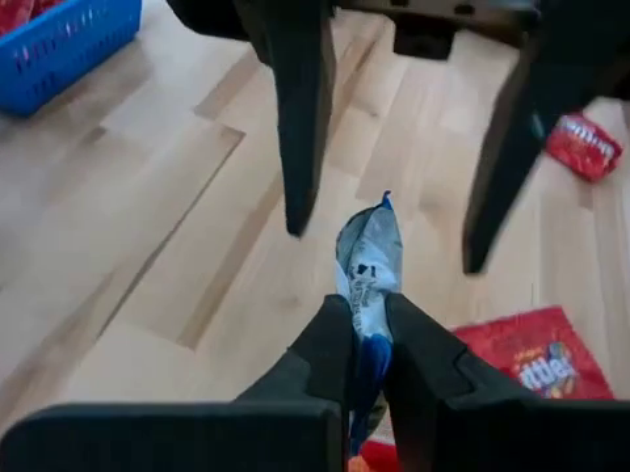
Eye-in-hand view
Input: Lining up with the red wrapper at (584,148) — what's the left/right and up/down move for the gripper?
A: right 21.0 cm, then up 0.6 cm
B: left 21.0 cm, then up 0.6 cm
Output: A
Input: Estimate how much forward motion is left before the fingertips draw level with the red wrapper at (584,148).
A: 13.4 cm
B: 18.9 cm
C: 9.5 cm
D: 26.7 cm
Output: D
